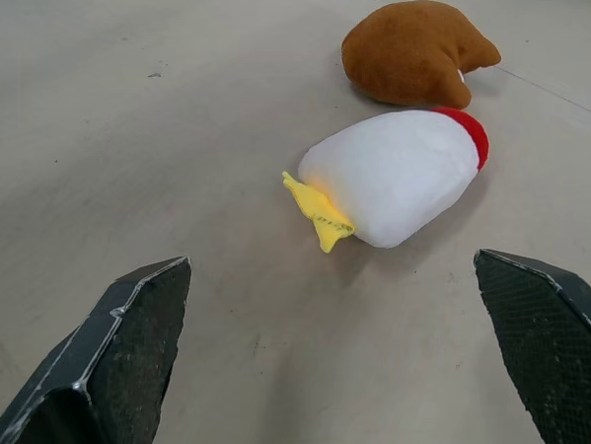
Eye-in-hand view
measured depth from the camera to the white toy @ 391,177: 180 mm.
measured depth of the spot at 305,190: 191 mm.
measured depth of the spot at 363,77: 250 mm.
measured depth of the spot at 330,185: 190 mm.
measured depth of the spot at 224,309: 164 mm.
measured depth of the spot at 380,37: 241 mm.
